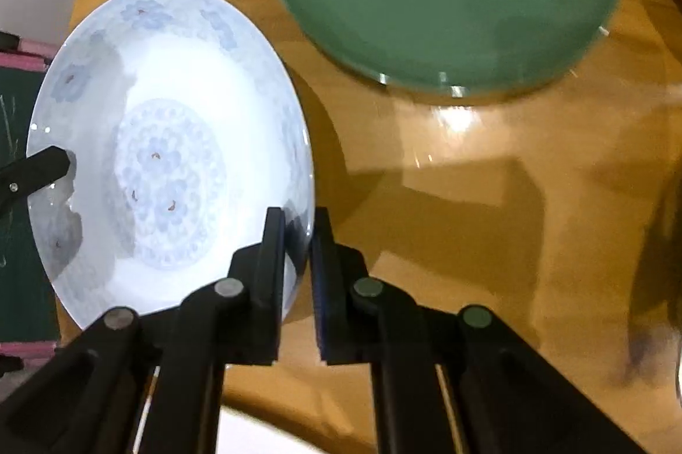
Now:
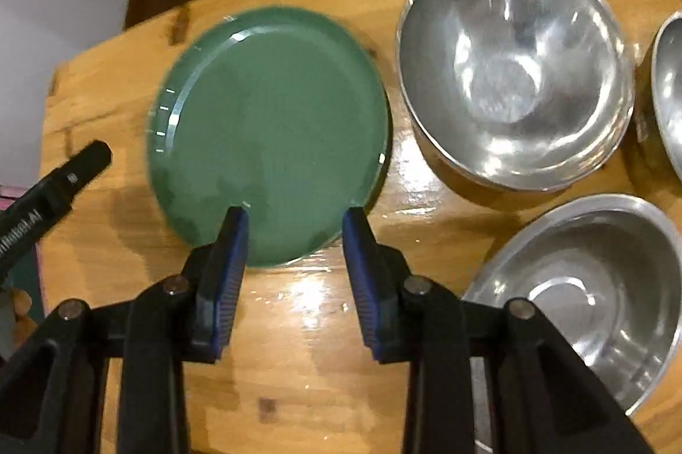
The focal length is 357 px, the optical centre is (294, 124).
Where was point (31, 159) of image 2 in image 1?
[61, 30]
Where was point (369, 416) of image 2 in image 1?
hidden
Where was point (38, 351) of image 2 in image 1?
on the gripper
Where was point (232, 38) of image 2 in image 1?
out of view
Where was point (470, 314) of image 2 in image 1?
on the gripper
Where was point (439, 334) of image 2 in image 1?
on the gripper
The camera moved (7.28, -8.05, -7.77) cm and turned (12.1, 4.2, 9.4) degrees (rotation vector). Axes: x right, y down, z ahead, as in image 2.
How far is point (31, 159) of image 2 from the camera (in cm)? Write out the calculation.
Match in image 1: (61, 30)
Lens distortion: too large to triangulate
Depth by eye ≈ 80.7 cm
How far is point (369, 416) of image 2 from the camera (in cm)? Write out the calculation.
Match in image 1: hidden, so can't triangulate
Depth by eye ≈ 17.2 cm
